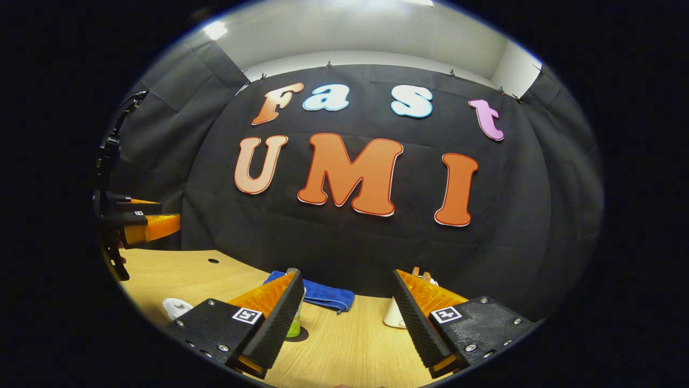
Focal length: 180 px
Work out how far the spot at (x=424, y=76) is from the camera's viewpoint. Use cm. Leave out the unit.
61.6
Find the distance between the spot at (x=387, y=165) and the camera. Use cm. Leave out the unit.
57.9
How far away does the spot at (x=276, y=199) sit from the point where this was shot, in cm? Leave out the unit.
65.5
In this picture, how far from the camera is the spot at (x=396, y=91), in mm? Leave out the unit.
627
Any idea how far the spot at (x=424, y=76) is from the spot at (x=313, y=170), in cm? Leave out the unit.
80.8
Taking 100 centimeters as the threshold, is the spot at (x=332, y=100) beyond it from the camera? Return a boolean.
False
